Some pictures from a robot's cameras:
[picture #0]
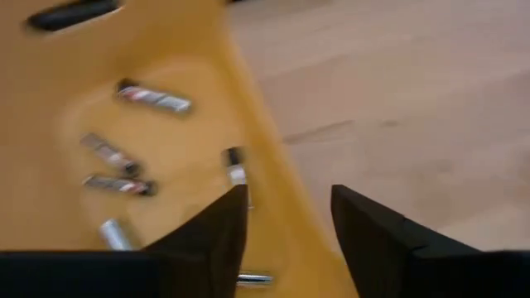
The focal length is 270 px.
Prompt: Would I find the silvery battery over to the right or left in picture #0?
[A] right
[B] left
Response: [B] left

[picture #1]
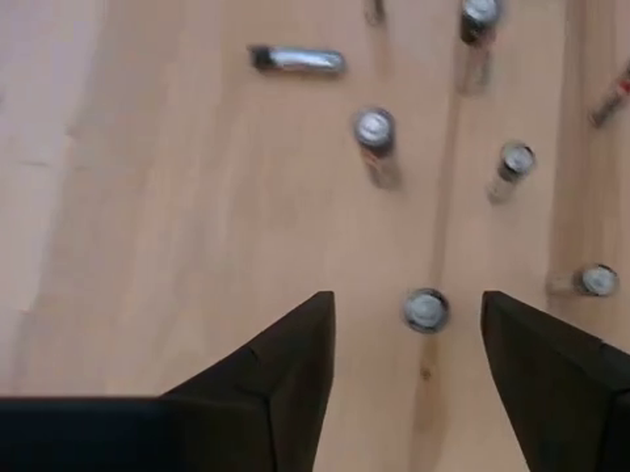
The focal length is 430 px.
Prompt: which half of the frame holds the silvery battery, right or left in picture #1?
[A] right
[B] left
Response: [A] right

